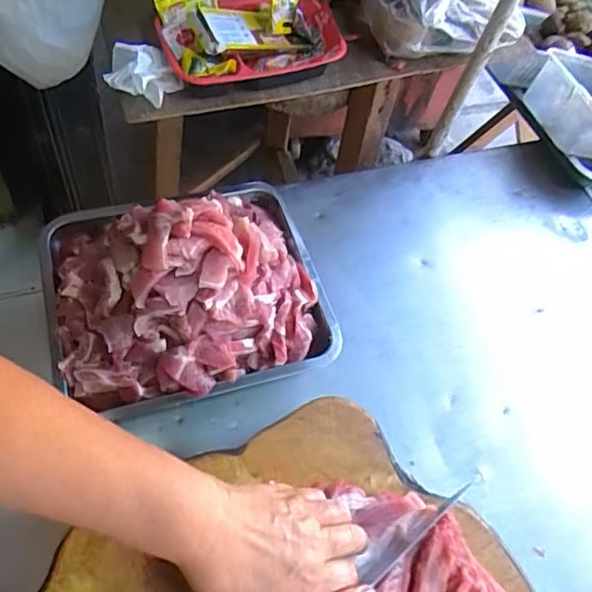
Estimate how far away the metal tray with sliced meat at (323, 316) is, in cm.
64.8
